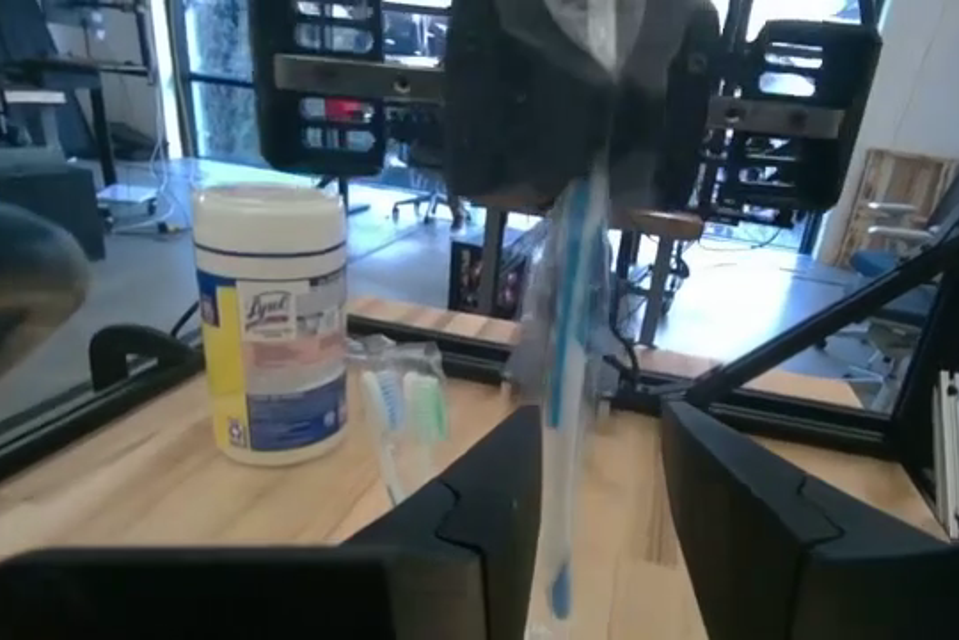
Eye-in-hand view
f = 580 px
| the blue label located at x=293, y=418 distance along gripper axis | 30.9 cm |
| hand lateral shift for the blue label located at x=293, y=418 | left by 22.1 cm |
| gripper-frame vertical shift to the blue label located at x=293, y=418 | down by 17.2 cm |
